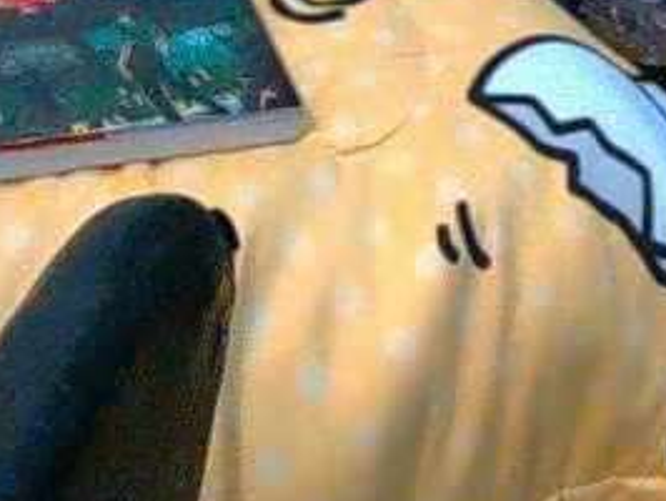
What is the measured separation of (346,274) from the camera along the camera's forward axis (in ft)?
1.127

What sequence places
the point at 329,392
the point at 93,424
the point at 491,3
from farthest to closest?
the point at 491,3, the point at 329,392, the point at 93,424

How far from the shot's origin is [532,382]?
1.188 feet

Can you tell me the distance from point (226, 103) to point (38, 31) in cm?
8.3

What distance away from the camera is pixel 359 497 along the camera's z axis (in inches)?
13.31

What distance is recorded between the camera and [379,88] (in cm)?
39.9

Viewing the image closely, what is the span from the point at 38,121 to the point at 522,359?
184mm

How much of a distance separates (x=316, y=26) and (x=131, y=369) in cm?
36.7

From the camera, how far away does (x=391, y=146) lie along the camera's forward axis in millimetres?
377

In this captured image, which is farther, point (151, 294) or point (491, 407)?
point (491, 407)

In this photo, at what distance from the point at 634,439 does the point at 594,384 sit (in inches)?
1.35

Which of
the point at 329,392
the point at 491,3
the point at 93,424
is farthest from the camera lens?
the point at 491,3

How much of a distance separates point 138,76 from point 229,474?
0.149 m

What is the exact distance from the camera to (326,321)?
33.5 cm

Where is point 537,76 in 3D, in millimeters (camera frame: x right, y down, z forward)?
(84, -71, 409)

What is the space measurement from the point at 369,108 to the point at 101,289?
0.314m

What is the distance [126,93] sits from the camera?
1.220 ft

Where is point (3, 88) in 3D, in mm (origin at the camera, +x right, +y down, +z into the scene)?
(-112, -56, 369)

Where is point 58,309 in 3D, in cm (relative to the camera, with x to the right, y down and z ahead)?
(-2.0, 0.4, 8.0)

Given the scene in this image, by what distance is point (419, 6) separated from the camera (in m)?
0.446

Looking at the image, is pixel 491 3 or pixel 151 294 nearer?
pixel 151 294

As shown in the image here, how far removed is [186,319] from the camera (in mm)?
90
